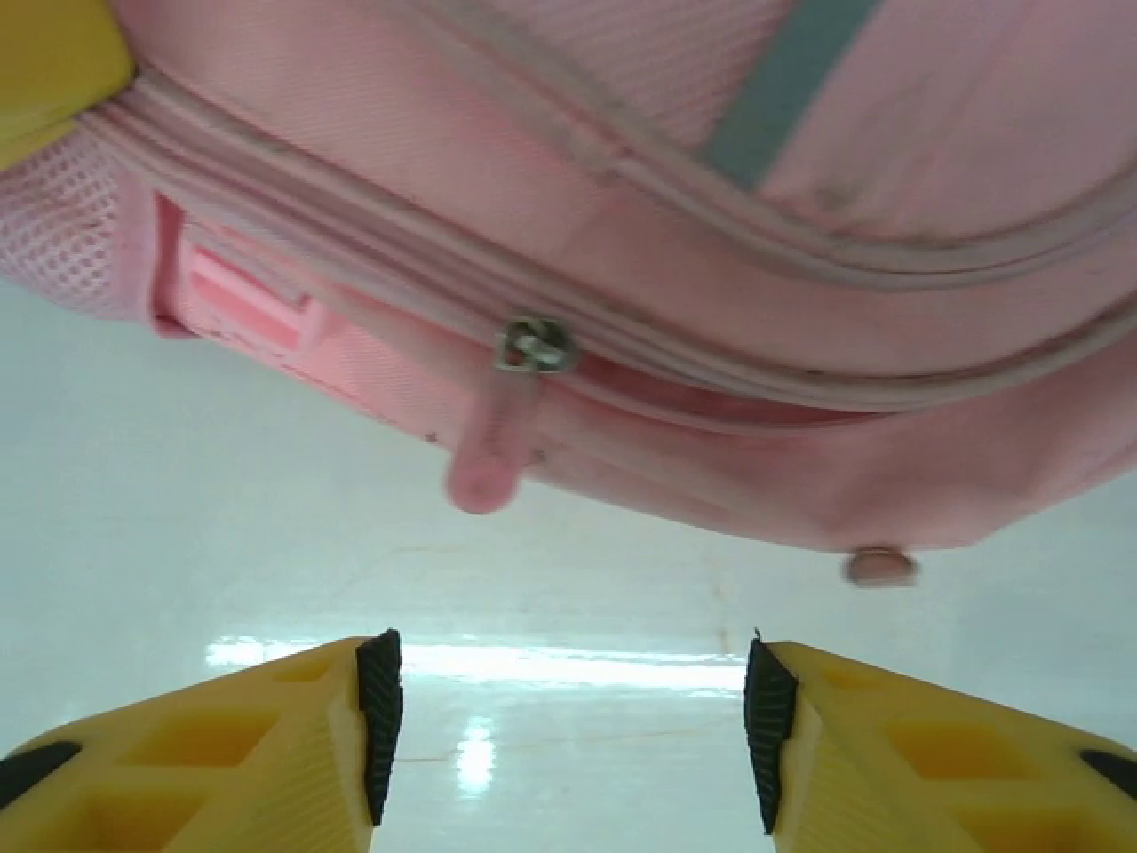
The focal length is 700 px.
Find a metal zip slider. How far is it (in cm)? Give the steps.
Position in the image: (533, 343)
Opposite edges: (498, 345), (576, 345)
Span in the image = 576 − 498 = 78 px
True span ≈ 1.3 cm
Depth = focal length × true span / span in the image = 700 × 1.3 / 78 = 11.7 cm
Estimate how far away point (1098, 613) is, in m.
0.21
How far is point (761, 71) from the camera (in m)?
0.09
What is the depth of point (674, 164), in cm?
9.8
